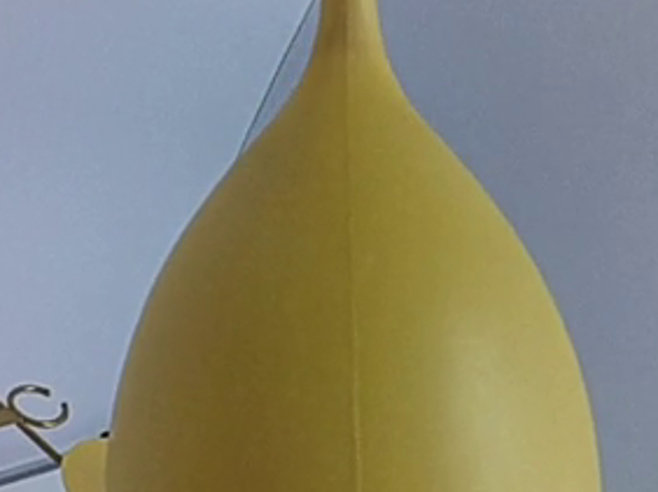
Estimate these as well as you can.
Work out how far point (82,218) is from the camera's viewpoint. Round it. 78 centimetres.
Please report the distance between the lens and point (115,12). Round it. 67 centimetres.
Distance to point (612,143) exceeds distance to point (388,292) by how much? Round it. 69 centimetres.
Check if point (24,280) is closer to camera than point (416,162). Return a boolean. False
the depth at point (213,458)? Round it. 8 centimetres.
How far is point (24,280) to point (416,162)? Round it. 72 centimetres.
